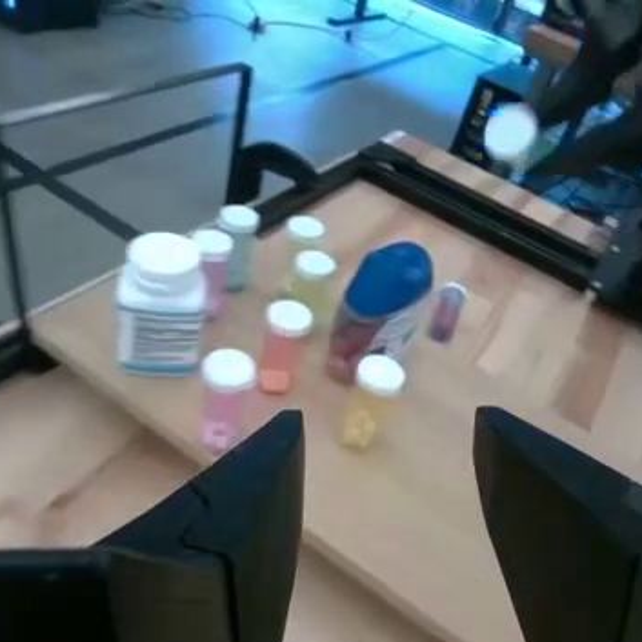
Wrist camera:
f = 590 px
Seen from the camera, in which direction would pushing the yellow vial seen at (x=375, y=393) sideways first bring it nearer to the pink vial seen at (x=217, y=264): right or left?
1) right 2) left
-> 2) left
If you average the pixel positions of the pink vial seen at (x=217, y=264) and the yellow vial seen at (x=375, y=393), is the result to the left or right of the yellow vial seen at (x=375, y=393)?
1) right 2) left
-> 2) left
